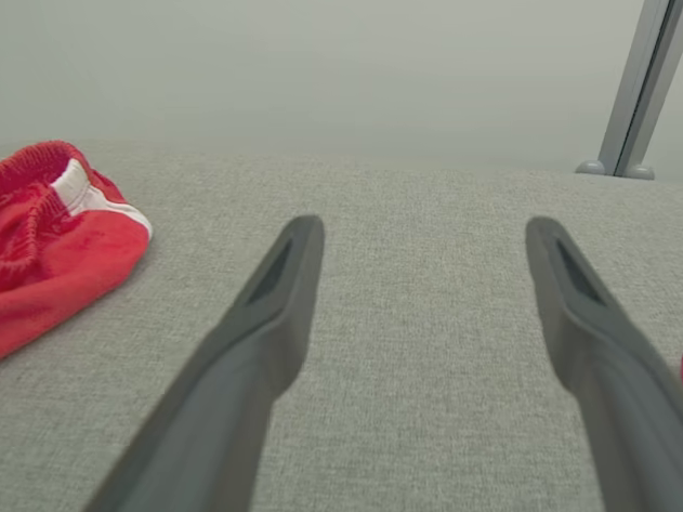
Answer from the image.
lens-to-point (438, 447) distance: 20.7 centimetres
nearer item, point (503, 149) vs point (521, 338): Point (521, 338)
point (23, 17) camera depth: 70.1 centimetres
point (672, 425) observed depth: 5.9 centimetres
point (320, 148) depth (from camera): 73.4 centimetres
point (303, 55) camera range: 66.3 centimetres
